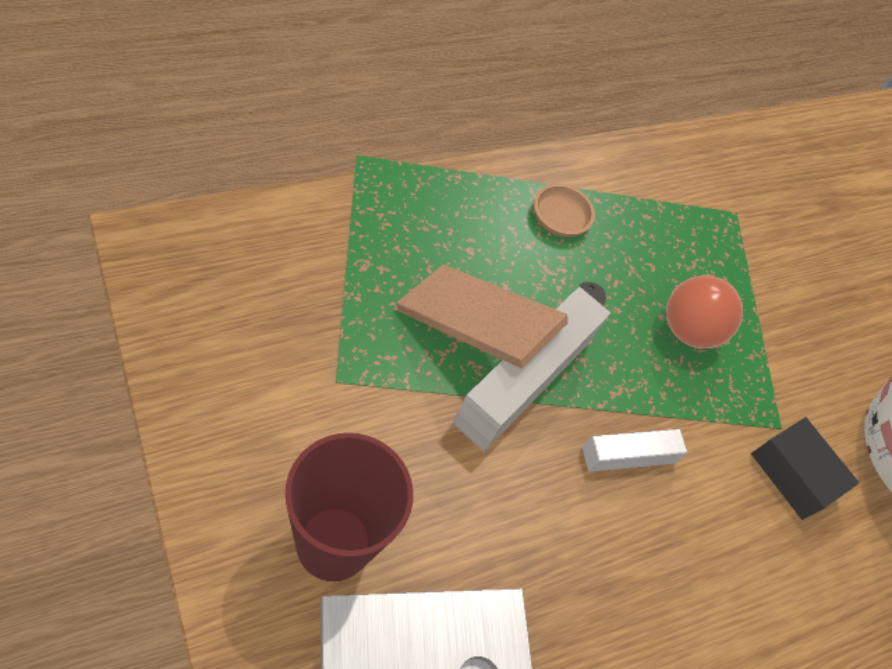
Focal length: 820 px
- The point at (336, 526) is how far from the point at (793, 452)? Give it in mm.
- around 330 millimetres
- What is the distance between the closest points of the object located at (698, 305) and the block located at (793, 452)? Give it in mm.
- around 77 millimetres
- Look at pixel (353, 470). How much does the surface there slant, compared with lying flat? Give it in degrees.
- around 84 deg
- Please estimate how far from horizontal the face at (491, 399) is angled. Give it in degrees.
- around 0 deg
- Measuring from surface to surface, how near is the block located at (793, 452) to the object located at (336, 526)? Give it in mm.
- around 289 millimetres
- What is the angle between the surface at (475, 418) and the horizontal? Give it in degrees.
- around 90 deg
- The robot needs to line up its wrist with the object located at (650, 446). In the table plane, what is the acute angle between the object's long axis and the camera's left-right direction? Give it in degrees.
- around 10 deg
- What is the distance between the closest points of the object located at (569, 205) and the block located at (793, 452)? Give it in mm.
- around 217 millimetres
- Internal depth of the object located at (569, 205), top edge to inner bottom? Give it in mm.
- around 8 millimetres
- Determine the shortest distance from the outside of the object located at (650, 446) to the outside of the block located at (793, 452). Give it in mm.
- around 64 millimetres
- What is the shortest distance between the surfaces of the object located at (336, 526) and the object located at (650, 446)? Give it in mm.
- around 159 millimetres
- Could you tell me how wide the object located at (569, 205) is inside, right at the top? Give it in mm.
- around 47 millimetres
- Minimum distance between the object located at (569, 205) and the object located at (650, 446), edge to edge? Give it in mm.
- around 180 millimetres
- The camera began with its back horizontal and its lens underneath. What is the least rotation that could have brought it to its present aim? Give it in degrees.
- around 32 deg
